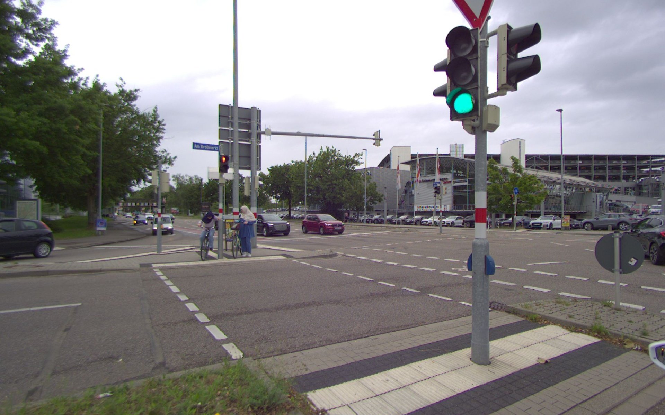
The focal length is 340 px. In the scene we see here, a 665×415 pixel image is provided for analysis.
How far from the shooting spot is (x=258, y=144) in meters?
16.2

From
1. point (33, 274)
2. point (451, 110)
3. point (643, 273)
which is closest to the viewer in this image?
point (451, 110)

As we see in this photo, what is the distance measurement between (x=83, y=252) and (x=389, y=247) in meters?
11.7

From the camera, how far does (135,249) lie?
13.8 metres

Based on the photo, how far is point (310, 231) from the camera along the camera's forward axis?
24902 mm

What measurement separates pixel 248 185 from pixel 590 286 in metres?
13.1

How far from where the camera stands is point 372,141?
20.7 m

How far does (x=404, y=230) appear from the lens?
23.6m

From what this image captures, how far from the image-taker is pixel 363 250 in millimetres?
12325

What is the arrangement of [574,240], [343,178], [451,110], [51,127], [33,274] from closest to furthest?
[451,110]
[33,274]
[574,240]
[51,127]
[343,178]

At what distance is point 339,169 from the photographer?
181ft

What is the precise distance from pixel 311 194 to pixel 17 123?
1753 inches

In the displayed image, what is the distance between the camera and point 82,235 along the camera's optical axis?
890 inches

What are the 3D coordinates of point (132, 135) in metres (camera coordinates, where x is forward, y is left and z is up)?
(30.36, 18.02, 6.38)

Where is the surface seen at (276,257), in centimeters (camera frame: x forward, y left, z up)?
(1059, 182, -141)

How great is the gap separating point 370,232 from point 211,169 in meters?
12.2

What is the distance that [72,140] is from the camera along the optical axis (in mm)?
20439

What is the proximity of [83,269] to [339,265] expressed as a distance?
20.5ft

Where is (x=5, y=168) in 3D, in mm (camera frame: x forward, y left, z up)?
(20035, 19359, 2339)

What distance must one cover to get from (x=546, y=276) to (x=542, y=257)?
3.24 m

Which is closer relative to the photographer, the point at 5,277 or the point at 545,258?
the point at 5,277

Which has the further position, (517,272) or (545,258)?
(545,258)
